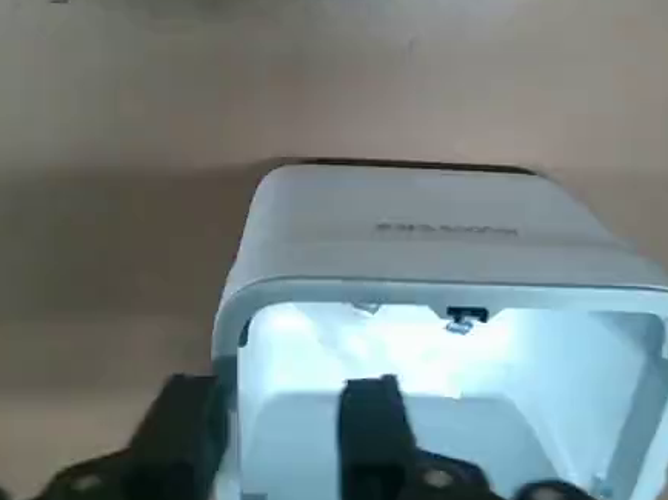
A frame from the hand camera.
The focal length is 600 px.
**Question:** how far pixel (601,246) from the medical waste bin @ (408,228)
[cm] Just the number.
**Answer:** 6.2

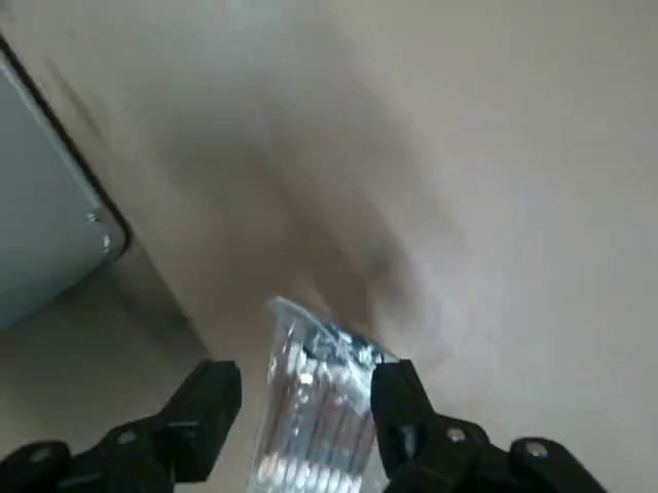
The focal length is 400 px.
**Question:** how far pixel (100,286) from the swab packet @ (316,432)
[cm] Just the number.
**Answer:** 14.1

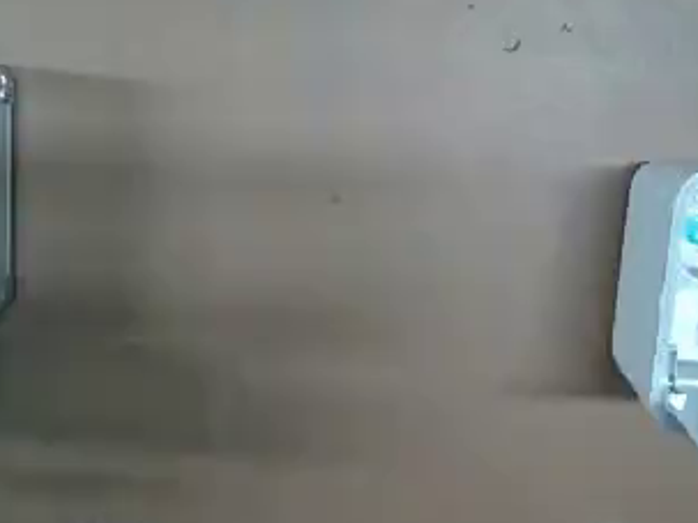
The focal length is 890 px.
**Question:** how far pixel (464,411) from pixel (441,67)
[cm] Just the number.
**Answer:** 23.0

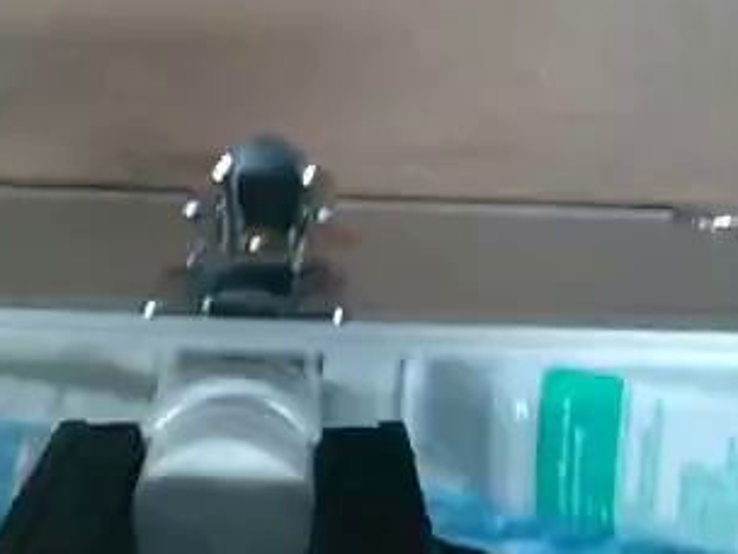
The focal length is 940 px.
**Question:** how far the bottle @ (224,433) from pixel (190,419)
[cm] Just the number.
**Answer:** 0.7

